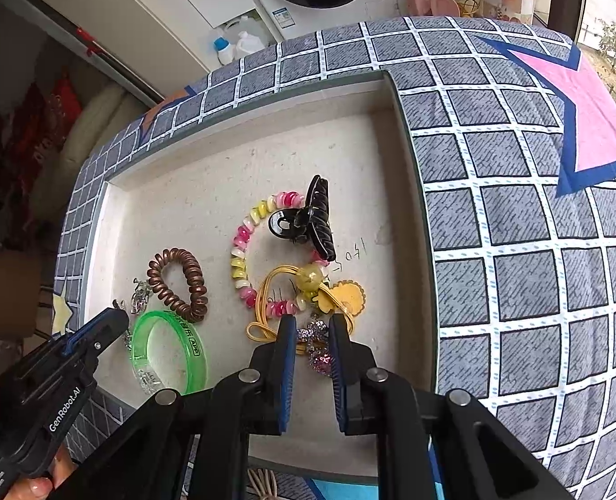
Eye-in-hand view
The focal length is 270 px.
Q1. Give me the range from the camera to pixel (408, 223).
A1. 5.4 inches

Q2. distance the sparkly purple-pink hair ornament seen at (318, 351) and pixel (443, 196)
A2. 4.2 inches

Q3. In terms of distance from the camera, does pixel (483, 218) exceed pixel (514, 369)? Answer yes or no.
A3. yes

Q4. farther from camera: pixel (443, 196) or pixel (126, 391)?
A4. pixel (126, 391)

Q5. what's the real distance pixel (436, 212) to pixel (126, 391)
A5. 11.4 inches

